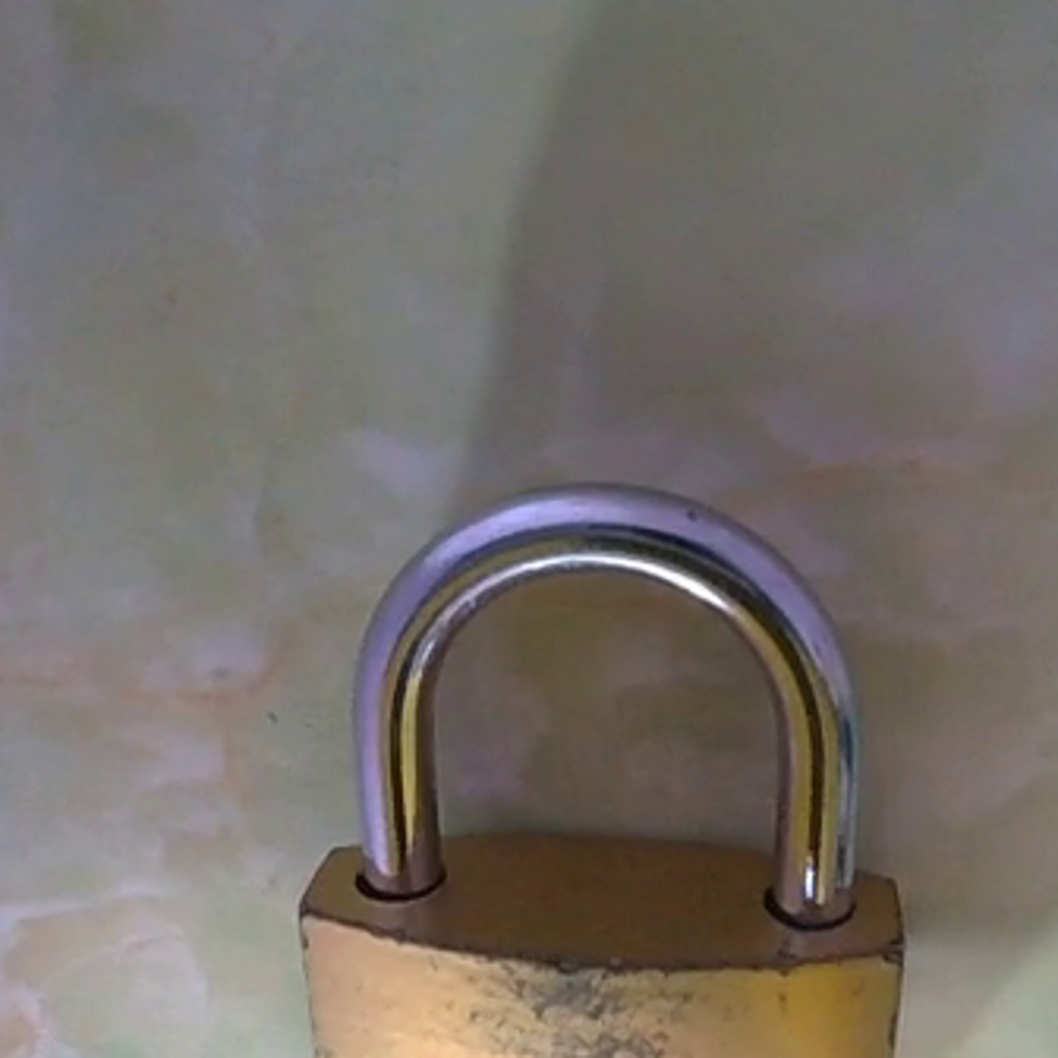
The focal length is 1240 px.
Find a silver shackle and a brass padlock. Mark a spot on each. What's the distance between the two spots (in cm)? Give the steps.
Silver shackle: at (562, 530), depth: about 8.9 cm
Brass padlock: at (625, 1040), depth: about 9.3 cm
Gap in the image plane: about 3.8 cm
Depth gap = 9.3 - 8.9 = 0.4 cm
Distance = sqrt(gap in the image plane^2 + depth gap^2) = sqrt(3.8^2 + 0.4^2) = 3.8 cm
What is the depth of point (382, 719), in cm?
9.4
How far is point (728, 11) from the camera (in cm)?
8.1
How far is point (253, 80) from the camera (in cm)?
8.6
